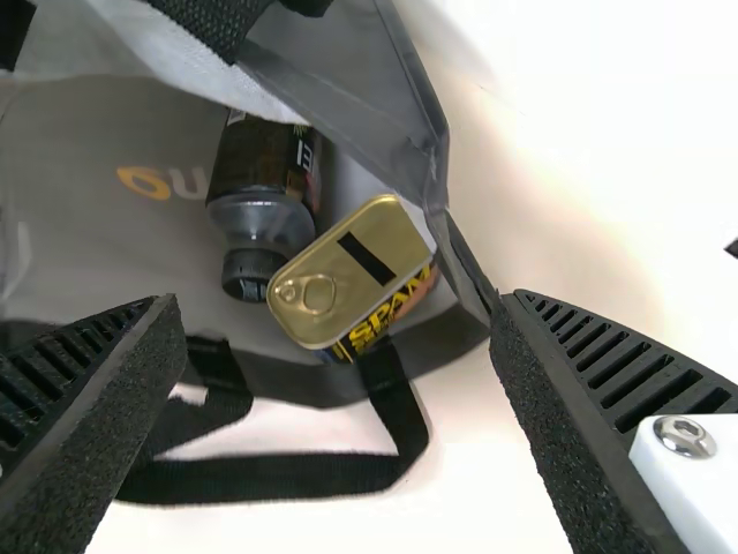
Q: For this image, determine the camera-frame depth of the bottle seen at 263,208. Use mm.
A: 265 millimetres
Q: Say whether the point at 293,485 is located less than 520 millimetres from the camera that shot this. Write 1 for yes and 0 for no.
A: 1
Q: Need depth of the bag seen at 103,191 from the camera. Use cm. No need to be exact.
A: 31 centimetres
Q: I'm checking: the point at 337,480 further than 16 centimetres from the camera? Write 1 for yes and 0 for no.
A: 1
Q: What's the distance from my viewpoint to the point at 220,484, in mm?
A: 249 millimetres
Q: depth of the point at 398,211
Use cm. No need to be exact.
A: 27 centimetres
